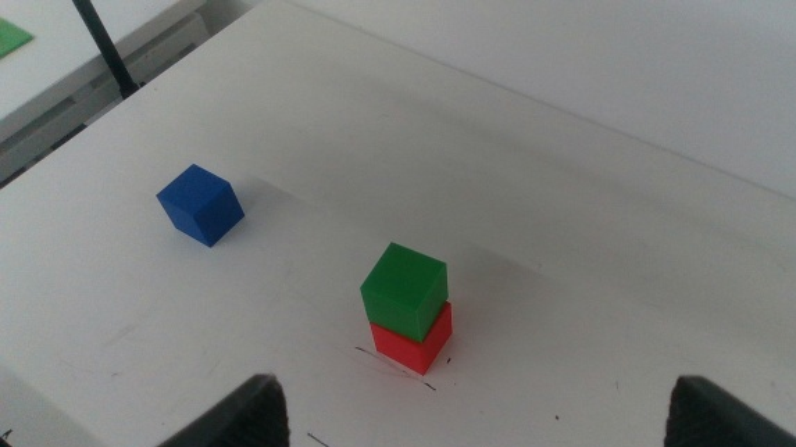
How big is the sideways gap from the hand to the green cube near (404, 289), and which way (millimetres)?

36 mm to the left

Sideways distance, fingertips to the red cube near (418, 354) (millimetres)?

27 mm to the left

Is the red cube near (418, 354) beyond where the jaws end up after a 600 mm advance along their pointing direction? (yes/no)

no

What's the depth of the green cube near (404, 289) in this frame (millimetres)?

~470 mm

